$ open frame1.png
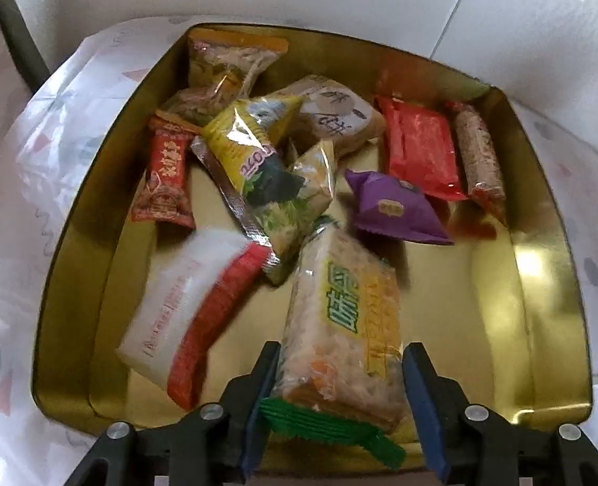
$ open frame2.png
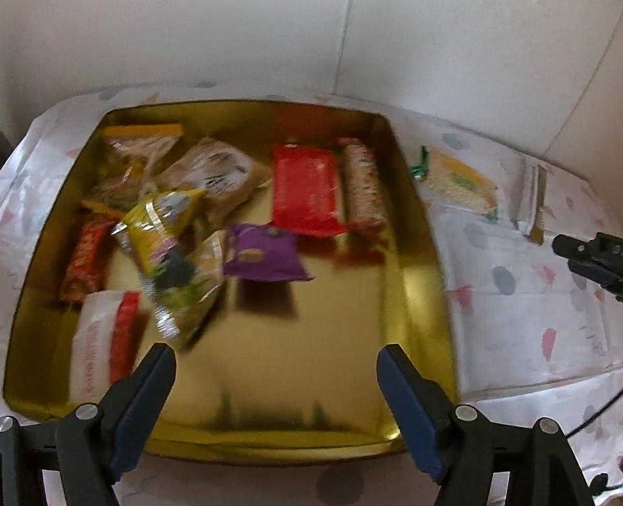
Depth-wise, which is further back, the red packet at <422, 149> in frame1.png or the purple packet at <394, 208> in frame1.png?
red packet

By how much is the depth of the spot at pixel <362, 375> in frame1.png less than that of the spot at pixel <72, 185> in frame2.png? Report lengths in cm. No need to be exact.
10

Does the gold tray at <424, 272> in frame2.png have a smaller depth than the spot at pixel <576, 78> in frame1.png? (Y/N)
Y.

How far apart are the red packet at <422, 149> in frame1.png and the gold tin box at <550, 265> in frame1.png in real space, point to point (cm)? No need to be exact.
12

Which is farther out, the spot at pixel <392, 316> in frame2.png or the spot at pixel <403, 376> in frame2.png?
spot at pixel <392, 316> in frame2.png

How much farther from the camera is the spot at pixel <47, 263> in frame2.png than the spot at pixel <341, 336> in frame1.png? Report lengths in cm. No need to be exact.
7

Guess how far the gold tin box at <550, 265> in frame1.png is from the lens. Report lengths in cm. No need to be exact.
17

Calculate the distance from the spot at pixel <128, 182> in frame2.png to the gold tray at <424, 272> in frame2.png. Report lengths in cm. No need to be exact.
25

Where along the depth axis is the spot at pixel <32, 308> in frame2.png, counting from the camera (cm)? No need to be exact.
15

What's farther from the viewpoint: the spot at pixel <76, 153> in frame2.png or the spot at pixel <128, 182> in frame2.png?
spot at pixel <76, 153> in frame2.png

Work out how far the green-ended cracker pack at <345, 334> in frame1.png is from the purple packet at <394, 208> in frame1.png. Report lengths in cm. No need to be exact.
8

